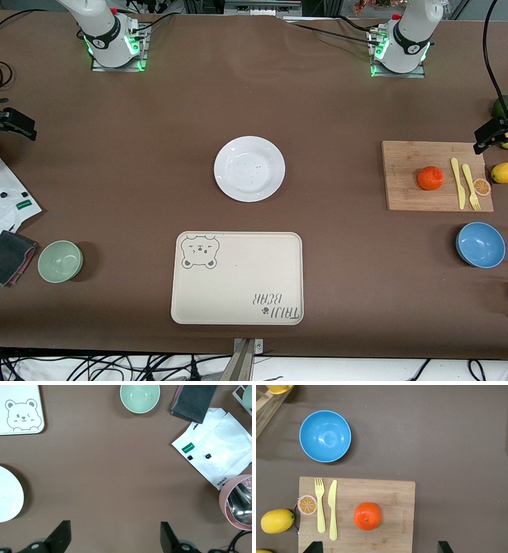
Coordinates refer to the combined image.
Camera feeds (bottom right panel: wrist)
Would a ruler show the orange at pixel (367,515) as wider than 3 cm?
Yes
